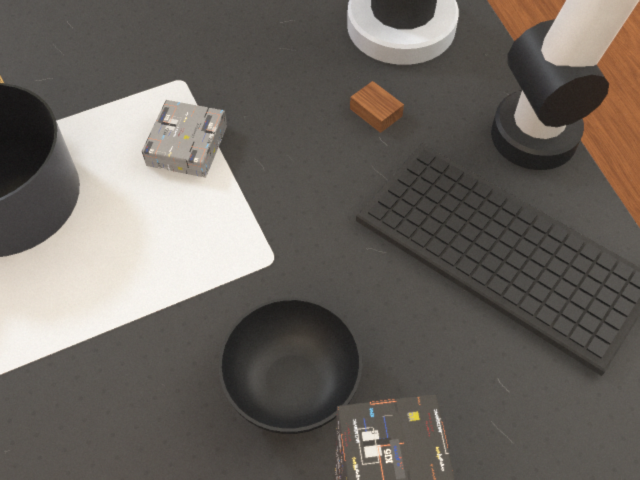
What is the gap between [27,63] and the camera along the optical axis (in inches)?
38.60

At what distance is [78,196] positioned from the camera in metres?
0.87

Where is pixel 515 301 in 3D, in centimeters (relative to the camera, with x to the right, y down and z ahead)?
(20.0, 6.3, 77.5)

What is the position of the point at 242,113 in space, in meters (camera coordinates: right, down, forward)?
(-0.095, -0.156, 0.933)

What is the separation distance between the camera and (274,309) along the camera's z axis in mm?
748

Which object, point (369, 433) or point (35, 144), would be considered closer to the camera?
point (369, 433)

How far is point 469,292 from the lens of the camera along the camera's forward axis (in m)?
0.80

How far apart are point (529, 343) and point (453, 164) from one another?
226 millimetres

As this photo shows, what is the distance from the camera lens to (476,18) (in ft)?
3.34

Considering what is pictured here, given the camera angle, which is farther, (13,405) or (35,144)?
(35,144)

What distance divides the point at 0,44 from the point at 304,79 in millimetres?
407

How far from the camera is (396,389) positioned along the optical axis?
74.3cm

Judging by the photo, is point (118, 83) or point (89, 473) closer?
point (89, 473)

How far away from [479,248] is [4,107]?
21.83 inches

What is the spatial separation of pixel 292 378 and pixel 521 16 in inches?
73.78

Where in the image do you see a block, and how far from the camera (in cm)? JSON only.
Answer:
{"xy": [376, 106], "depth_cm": 91.0}

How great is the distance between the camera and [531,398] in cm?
73.8

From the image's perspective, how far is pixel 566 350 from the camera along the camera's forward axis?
29.74 inches
